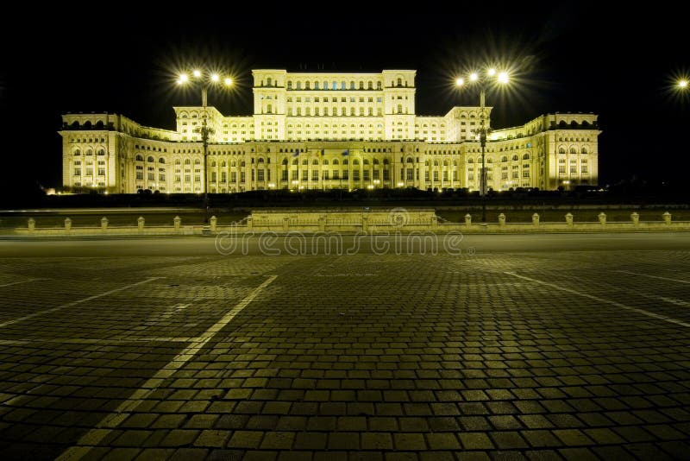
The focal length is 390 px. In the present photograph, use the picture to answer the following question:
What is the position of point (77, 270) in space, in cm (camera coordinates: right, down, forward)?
(-815, 122, 1198)

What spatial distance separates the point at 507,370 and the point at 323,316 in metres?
3.18

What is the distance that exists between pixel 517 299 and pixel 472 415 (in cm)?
488

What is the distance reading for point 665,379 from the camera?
4.18 metres

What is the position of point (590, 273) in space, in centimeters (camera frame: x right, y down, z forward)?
(670, 117, 1076)

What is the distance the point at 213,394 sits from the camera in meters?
3.94

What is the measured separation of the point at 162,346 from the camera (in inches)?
210

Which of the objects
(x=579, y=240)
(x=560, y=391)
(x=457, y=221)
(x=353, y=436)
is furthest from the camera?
(x=457, y=221)

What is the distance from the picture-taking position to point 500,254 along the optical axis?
15555 mm

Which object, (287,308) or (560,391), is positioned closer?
(560,391)

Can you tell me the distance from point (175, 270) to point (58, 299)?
392cm

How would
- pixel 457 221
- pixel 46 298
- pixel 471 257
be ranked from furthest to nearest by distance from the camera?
pixel 457 221, pixel 471 257, pixel 46 298

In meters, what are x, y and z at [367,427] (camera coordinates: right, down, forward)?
(0.19, 1.67, 3.34)

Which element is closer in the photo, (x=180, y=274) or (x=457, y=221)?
(x=180, y=274)

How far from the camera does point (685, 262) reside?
40.1 ft

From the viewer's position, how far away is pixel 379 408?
365 centimetres

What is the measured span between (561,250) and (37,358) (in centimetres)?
1749

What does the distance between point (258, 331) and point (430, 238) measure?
763 inches

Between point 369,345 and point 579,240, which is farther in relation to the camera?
point 579,240

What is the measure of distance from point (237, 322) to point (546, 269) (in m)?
9.15

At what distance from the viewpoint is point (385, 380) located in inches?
167

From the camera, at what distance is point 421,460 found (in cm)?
290

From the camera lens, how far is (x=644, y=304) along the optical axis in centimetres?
722
